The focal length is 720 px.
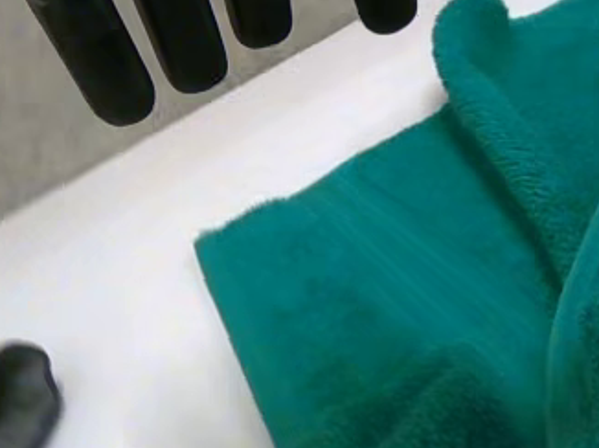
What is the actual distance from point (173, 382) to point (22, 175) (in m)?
0.420

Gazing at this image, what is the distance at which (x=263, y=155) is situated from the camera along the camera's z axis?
0.513 m

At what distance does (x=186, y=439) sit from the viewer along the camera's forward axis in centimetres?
28.9

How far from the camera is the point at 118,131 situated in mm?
698

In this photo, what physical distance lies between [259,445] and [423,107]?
0.261 metres

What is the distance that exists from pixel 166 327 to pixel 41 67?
1.265 ft

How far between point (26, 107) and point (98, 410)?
16.22 inches

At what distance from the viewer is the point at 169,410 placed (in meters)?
0.308

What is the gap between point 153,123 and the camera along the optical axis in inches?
27.80

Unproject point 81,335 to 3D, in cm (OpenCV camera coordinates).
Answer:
(-11.5, 5.9, 39.7)

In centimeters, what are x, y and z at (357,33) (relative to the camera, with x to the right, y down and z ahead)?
(5.7, -18.8, 70.2)

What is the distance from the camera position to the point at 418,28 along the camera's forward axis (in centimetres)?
62.3

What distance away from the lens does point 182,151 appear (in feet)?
2.013

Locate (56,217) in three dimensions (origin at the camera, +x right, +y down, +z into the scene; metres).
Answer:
(-0.199, -0.006, 0.611)

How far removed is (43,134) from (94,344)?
1.143 ft

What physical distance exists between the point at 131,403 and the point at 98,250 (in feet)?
0.633

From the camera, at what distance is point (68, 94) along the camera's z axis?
0.672 meters

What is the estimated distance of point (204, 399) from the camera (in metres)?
0.304
